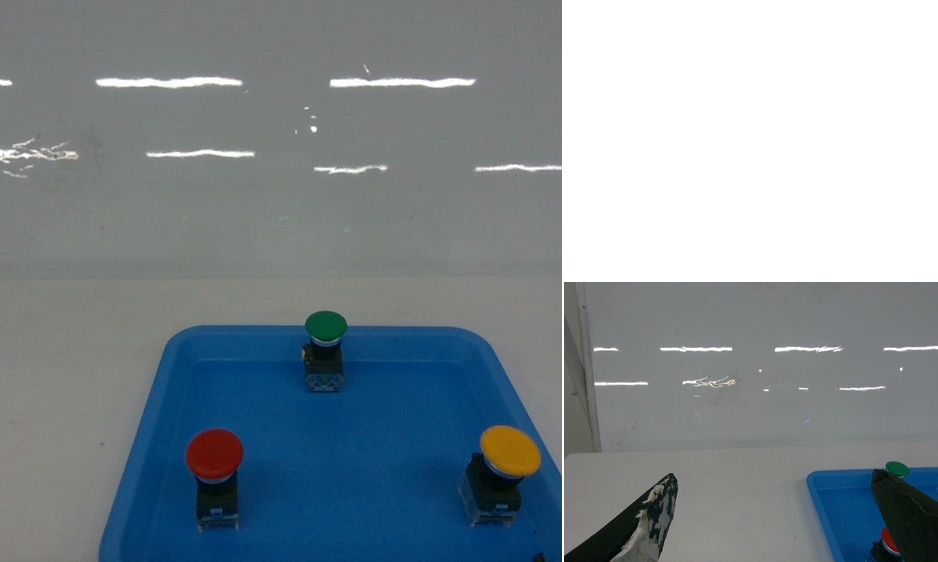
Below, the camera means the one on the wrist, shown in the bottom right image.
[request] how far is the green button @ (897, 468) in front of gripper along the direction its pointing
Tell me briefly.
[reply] Looks like 243 mm.
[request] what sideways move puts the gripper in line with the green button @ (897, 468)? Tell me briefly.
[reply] For the green button @ (897, 468): 241 mm right.
